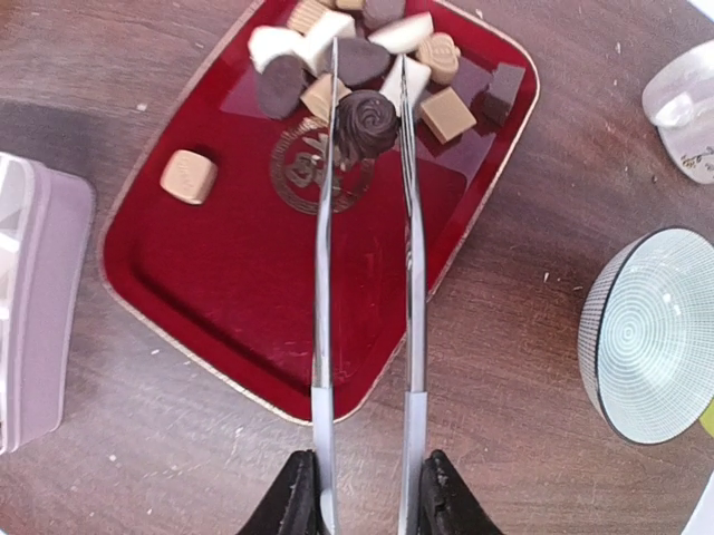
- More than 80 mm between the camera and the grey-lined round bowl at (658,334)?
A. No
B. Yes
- B. Yes
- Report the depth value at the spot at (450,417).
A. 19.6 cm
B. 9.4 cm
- A. 19.6 cm
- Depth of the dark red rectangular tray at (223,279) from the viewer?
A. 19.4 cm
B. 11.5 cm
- A. 19.4 cm
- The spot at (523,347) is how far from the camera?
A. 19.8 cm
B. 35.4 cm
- A. 19.8 cm
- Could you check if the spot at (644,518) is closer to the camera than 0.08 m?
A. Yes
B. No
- B. No
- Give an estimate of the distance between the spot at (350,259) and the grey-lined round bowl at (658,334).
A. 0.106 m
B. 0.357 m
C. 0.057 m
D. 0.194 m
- D. 0.194 m
